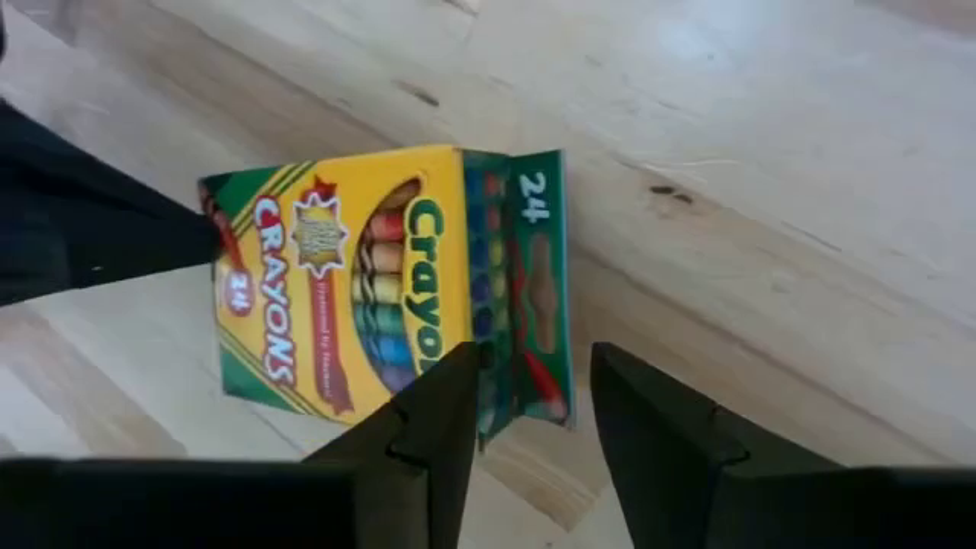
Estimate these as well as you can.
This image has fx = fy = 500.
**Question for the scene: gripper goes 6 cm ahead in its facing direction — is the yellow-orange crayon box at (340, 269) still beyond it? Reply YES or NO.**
NO

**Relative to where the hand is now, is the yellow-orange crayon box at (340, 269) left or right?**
left

